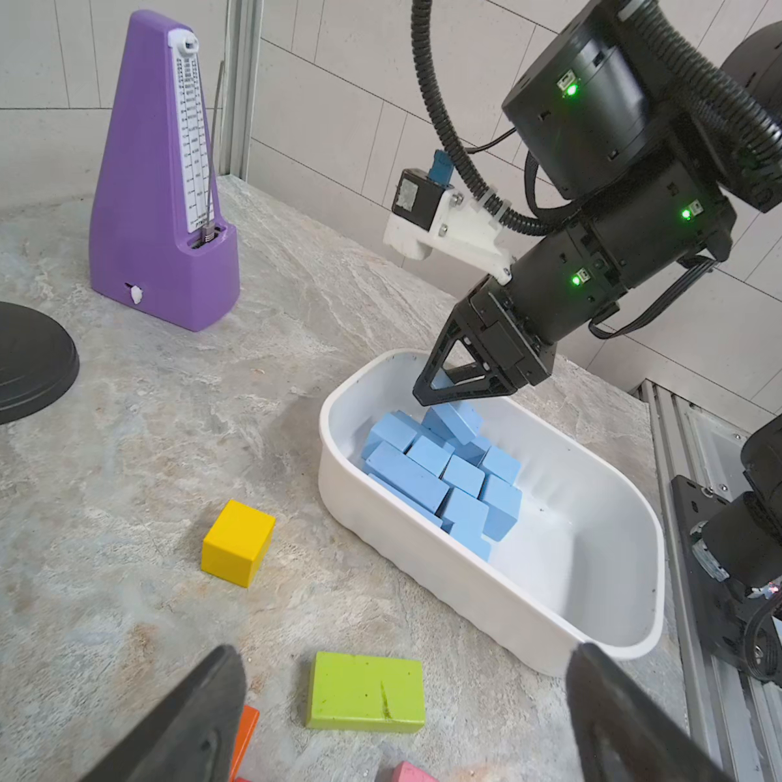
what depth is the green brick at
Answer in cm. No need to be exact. 22 cm.
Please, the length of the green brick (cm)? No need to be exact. 6 cm.
